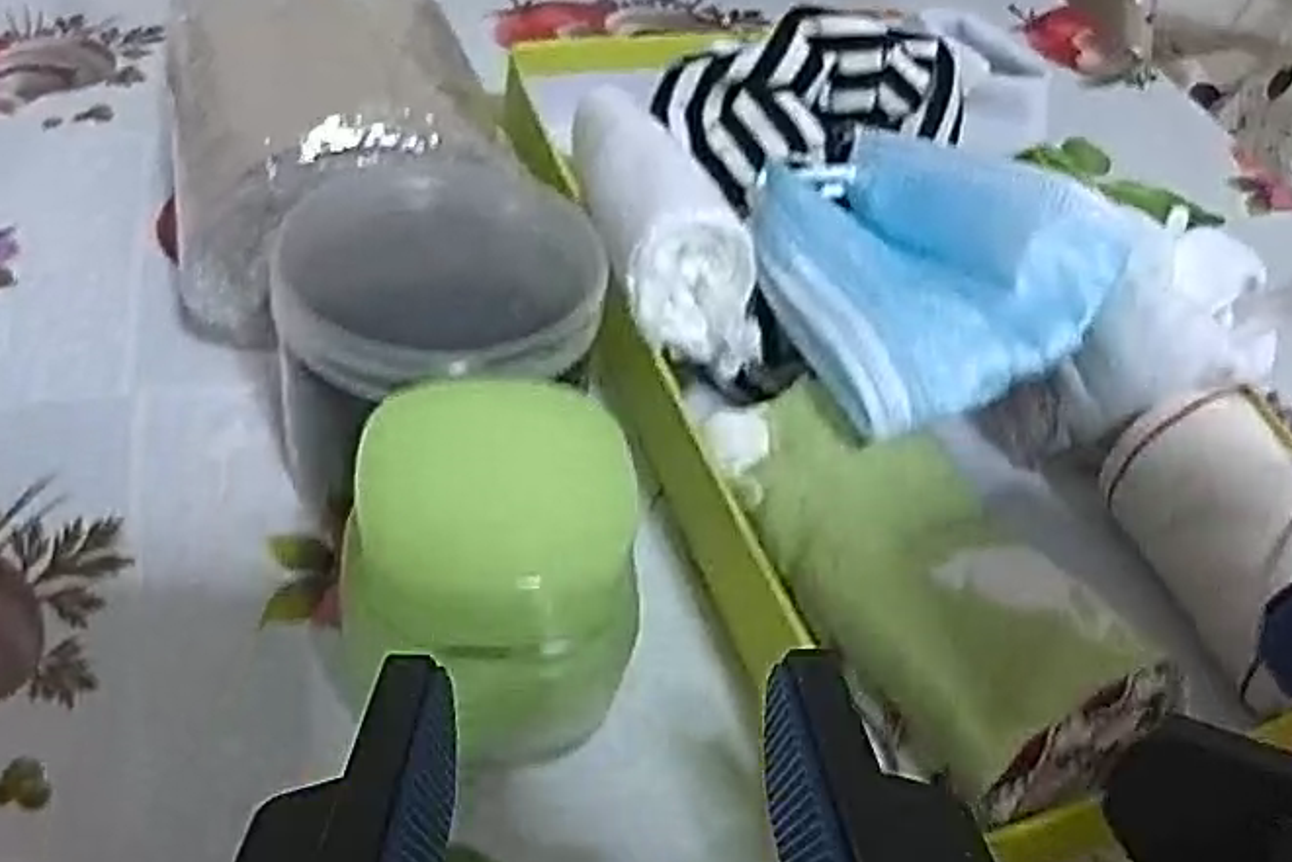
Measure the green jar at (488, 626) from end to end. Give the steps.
Physical size: about 6.9 cm
Endpoints: (486, 761), (493, 380)
Size in pixels = sqrt((493 - 486)^2 + (761 - 380)^2) = 381 px
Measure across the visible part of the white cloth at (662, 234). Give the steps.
Physical size: about 2.8 cm
Endpoints: (610, 257), (732, 205)
Size in pixels = sqrt((732 - 610)^2 + (257 - 205)^2) = 133 px
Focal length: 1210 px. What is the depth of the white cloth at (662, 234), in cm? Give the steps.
Distance = focal length * physical size / size in pixels = 1210 * 2.8 / 133 = 25.5 cm
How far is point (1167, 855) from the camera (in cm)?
11.4
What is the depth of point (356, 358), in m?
0.223
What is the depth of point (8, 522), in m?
0.253
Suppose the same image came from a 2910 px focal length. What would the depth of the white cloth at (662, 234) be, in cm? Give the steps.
Distance = focal length * physical size / size in pixels = 2910 * 2.8 / 133 = 61.3 cm
